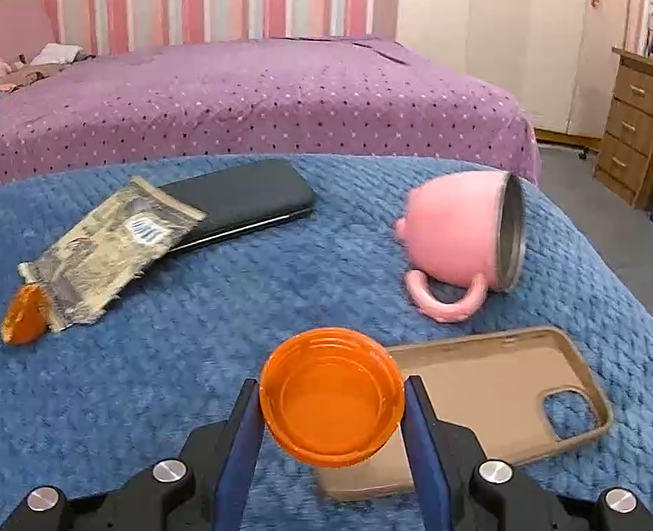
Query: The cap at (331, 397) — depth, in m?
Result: around 0.114m
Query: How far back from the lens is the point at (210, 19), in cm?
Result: around 239.9cm
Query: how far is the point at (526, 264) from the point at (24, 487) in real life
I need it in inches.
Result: around 13.1in
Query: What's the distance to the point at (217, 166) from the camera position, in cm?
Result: around 38.4cm
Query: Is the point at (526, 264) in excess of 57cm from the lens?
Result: no
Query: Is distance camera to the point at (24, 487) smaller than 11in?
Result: yes
